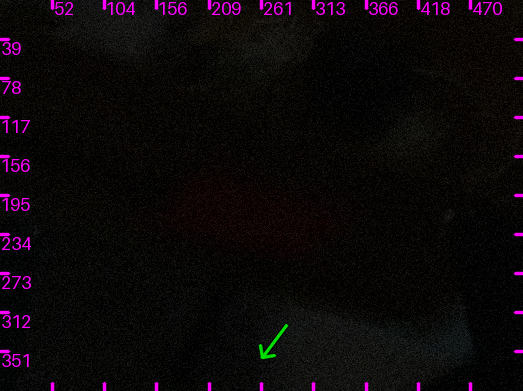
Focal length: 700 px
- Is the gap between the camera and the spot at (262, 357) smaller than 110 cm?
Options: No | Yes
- Yes
